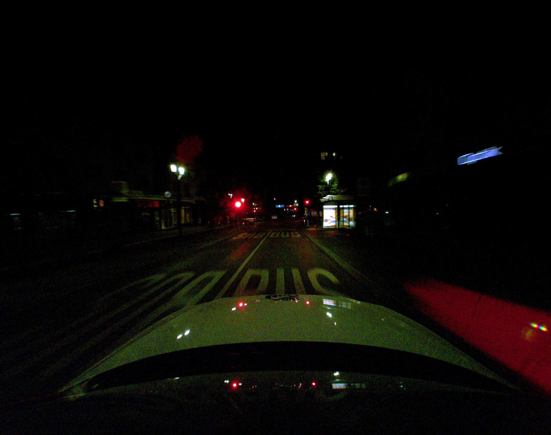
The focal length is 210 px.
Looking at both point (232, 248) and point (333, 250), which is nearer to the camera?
point (333, 250)

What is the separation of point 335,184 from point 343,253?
45.7 ft

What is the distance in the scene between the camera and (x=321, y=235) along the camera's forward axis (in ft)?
44.8

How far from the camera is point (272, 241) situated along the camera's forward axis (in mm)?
12014

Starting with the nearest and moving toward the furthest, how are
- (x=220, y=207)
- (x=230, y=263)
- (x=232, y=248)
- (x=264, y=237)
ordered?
(x=230, y=263)
(x=232, y=248)
(x=264, y=237)
(x=220, y=207)

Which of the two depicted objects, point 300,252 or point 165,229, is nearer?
point 300,252

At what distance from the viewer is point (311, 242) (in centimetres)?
1173

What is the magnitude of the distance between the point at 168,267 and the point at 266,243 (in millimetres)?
5534

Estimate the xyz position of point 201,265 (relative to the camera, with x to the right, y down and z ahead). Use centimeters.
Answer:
(-249, 157, 662)

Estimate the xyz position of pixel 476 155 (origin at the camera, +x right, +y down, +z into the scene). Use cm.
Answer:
(658, -199, 688)

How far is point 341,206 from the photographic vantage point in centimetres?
1817

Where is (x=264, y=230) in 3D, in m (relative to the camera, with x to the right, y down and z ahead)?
(-1.63, 1.45, 22.08)

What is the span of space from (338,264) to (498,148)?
5.91m

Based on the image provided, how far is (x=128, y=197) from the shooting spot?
9.26 meters

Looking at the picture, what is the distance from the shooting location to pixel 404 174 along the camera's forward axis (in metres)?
11.1

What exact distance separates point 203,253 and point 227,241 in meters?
4.19

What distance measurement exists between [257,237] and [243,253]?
19.8 feet

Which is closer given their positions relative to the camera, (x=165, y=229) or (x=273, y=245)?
(x=273, y=245)

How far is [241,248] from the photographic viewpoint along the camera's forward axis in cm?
981

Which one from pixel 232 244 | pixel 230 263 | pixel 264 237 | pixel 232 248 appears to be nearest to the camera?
pixel 230 263

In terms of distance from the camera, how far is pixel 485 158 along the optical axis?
6574mm

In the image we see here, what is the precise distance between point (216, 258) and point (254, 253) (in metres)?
1.42

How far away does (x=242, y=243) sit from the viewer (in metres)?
11.7
